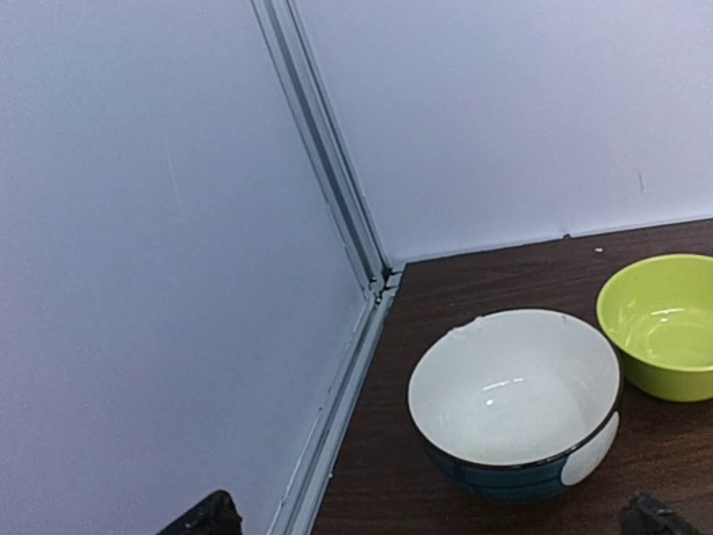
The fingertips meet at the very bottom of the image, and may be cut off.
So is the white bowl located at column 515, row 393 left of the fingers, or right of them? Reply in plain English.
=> Relative to the gripper, the white bowl located at column 515, row 393 is on the right.
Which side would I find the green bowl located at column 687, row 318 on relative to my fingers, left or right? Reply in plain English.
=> Compared with the jaws, the green bowl located at column 687, row 318 is off to the right.
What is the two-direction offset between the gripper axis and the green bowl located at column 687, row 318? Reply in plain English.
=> In gripper coordinates, pointing the fingers straight at the green bowl located at column 687, row 318 calls for a shift of 181 millimeters to the right and 50 millimeters down.
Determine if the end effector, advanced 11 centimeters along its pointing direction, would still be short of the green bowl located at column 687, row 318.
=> yes
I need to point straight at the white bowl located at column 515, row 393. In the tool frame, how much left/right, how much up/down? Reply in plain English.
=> Aligning the claw with the white bowl located at column 515, row 393 in the tool frame takes 52 millimeters to the right and 82 millimeters down.
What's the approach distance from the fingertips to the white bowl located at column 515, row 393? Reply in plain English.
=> Projected onto the approach axis, the distance from the fingertips to the white bowl located at column 515, row 393 comes to 156 millimeters.
